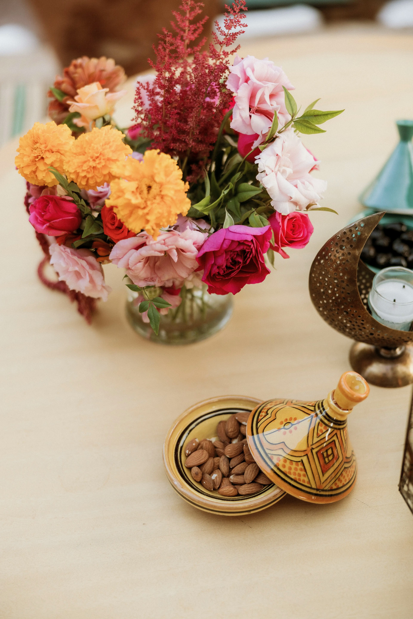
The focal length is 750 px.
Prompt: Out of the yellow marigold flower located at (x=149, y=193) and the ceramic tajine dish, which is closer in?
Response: The yellow marigold flower, by the look of it.

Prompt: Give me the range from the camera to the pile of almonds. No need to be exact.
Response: The depth is 0.74m.

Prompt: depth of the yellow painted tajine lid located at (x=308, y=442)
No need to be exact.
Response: That's 0.71m.

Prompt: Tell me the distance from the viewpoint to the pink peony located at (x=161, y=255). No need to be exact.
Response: Somewhere near 0.71m.

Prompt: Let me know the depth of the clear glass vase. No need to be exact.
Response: 0.89m from the camera.

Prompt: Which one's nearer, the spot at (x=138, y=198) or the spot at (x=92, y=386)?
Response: Closer: the spot at (x=138, y=198)

